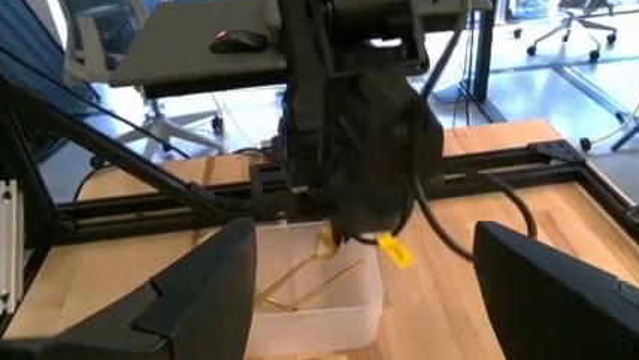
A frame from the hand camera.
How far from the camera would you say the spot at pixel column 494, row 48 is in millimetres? 3367mm.
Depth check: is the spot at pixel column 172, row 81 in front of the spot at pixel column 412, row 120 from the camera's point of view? No.
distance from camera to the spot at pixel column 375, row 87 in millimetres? 323mm.
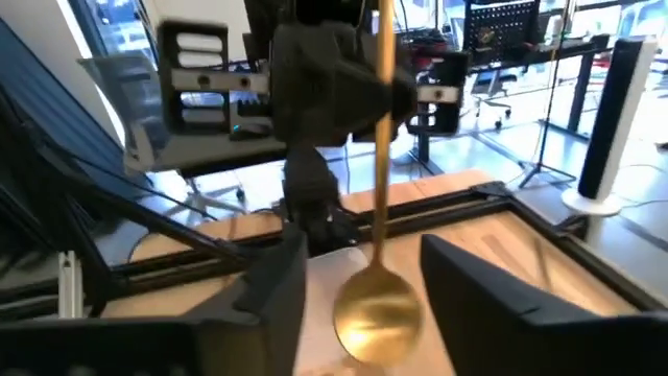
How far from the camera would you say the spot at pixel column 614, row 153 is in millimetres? 1840mm.
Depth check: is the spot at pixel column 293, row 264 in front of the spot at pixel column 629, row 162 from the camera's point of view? Yes.
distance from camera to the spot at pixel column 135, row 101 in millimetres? 1947mm.
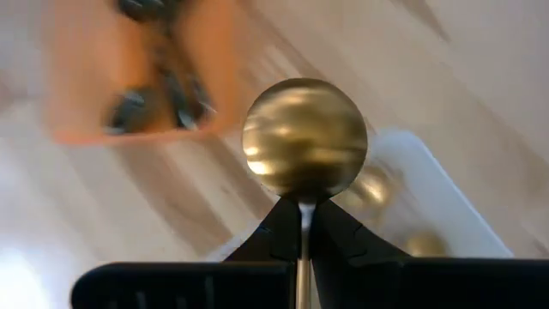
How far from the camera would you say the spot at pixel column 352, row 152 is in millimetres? 91mm.
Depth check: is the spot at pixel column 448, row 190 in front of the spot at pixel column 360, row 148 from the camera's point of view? No.
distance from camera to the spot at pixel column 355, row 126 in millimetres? 92mm.
